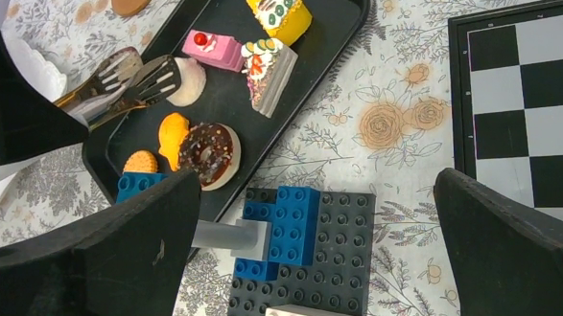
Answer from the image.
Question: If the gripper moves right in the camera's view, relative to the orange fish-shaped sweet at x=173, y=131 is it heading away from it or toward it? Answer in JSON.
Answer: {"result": "away from it"}

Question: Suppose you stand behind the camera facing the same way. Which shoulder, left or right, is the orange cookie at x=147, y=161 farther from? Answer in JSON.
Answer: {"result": "right"}

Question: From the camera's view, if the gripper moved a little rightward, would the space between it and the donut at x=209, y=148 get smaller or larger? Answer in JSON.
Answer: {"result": "larger"}

